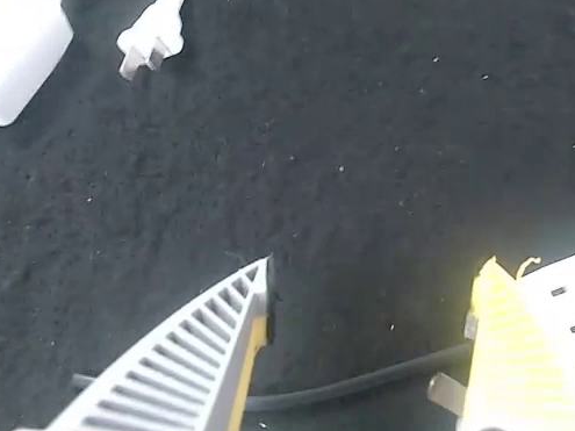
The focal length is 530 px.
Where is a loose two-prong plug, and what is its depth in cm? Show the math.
Pixel: (148, 33)
Edges: (139, 16), (178, 53)
Apparent size = sqrt((178 - 139)**2 + (53 - 16)**2) = 54 px
Actual size ~ 2.1 cm
Depth = focal length * actual size / apparent size = 530 * 2.1 / 54 = 20.6 cm
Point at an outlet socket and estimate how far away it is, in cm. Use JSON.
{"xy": [14, 33], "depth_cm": 19.2}
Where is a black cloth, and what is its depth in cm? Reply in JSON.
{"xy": [432, 97], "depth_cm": 22.2}
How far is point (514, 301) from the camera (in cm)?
10.3
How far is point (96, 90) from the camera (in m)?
0.211
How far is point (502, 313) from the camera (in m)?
0.099
